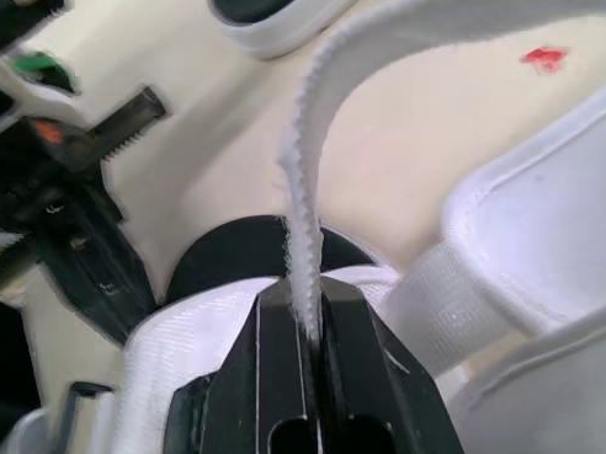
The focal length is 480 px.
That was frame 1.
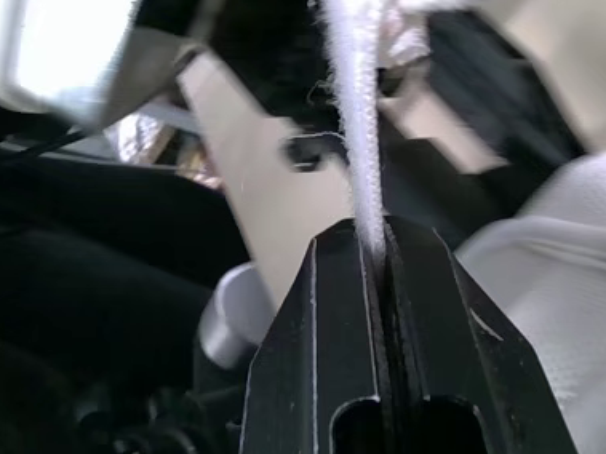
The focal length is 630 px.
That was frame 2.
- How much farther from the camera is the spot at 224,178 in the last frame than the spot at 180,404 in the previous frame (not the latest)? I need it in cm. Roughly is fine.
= 20
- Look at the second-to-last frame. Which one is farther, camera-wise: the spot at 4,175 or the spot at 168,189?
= spot at 168,189
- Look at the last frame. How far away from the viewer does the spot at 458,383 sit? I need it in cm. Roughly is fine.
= 6
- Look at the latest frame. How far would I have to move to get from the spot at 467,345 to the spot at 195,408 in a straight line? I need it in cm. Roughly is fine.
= 36
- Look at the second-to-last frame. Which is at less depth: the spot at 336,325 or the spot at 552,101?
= spot at 336,325
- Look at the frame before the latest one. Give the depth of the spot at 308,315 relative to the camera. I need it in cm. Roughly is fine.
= 8
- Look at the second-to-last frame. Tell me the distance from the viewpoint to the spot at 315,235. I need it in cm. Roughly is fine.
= 8
